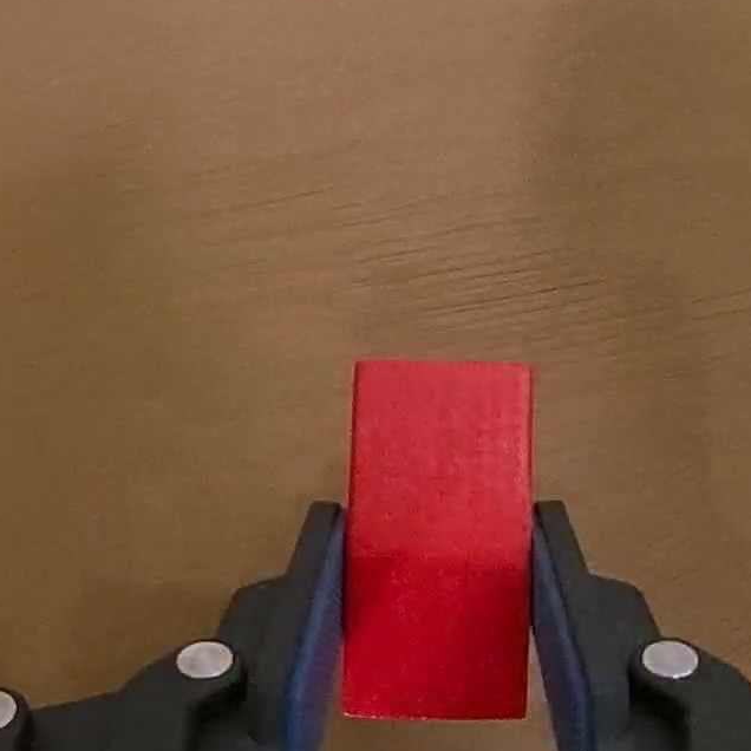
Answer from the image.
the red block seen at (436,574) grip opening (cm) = 2.9
